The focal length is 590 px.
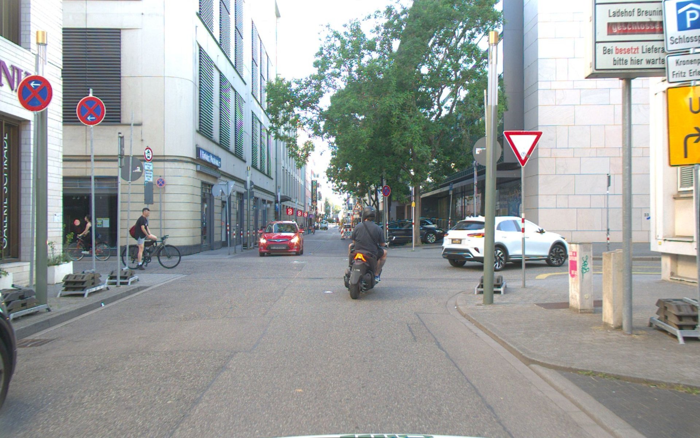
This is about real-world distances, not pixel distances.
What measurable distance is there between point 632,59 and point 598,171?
25.3 metres

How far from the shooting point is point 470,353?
684 centimetres

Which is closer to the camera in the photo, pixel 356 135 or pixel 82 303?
pixel 82 303

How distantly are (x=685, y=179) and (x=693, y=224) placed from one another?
1095 mm

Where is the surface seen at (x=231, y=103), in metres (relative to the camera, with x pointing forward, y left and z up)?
(37.69, 7.96, 6.83)

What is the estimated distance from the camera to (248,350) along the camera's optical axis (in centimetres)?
677

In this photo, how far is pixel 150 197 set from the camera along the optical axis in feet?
82.2

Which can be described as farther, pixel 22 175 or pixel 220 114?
pixel 220 114

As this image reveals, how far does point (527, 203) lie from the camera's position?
107 feet

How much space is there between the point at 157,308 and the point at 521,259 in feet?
35.7

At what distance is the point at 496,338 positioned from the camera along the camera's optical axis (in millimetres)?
7714

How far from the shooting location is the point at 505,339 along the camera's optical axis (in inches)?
295

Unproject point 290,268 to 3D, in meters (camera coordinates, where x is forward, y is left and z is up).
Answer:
(17.53, 1.96, -1.50)

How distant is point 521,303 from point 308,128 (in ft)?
84.6

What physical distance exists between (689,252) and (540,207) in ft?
63.4

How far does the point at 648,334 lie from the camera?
7220 millimetres

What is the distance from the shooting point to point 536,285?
12817 millimetres

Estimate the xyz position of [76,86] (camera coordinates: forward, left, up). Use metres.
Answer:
(26.55, 12.59, 5.52)

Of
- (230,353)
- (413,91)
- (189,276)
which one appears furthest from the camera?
(413,91)

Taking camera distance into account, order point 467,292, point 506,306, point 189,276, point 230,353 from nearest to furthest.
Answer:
point 230,353, point 506,306, point 467,292, point 189,276

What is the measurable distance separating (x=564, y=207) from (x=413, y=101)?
9.77m

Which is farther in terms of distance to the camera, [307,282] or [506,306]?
[307,282]

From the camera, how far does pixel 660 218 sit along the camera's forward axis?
12.7 m
